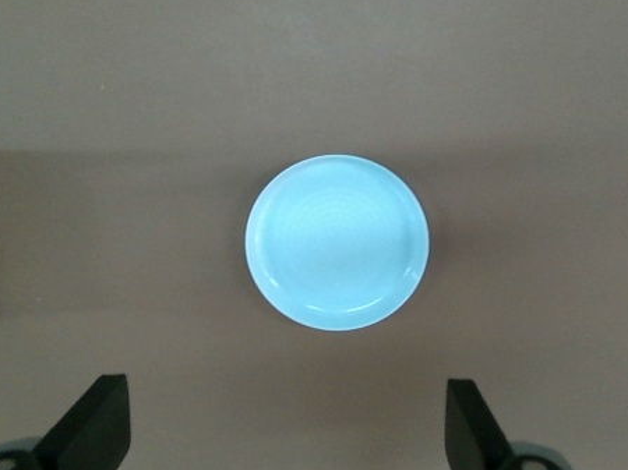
TCP to the plate @ (335, 235) along tool axis (centimetres): 39.3
the plate @ (335, 235) horizontal side vs hand: right
